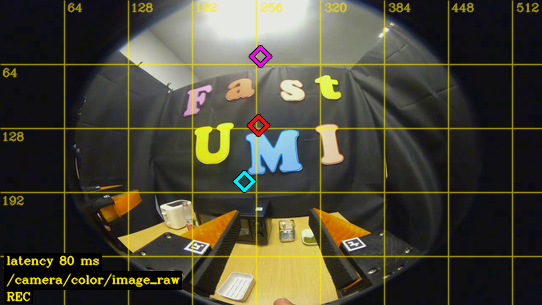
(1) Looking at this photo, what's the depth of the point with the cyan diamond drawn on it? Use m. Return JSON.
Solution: {"value_m": 0.866}
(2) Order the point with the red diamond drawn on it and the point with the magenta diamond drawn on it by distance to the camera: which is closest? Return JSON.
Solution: {"value": "point with the red diamond drawn on it"}
